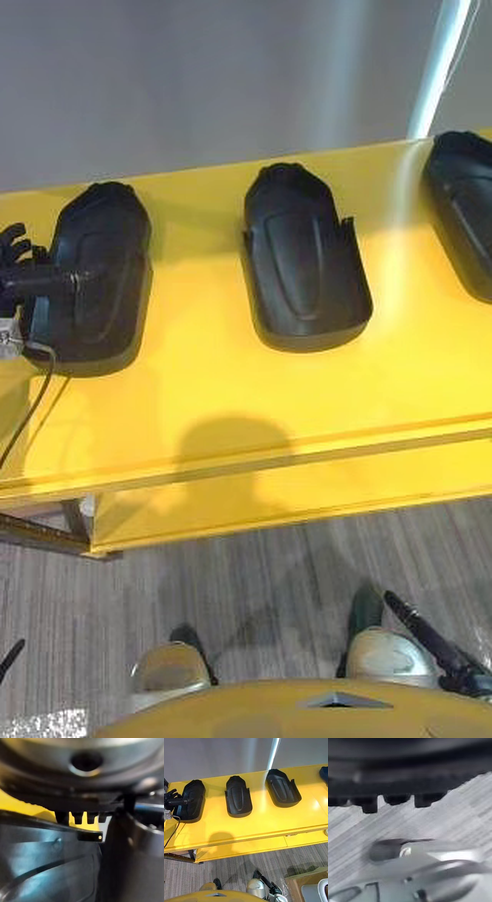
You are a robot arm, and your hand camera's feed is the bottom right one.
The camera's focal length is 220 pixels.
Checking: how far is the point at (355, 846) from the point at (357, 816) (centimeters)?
Around 9.2 cm, point to point.

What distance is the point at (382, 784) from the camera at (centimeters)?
Somewhere near 7.0 cm.

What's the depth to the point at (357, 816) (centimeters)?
It's roughly 66.7 cm from the lens.

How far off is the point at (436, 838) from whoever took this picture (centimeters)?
About 66.5 cm from the camera.

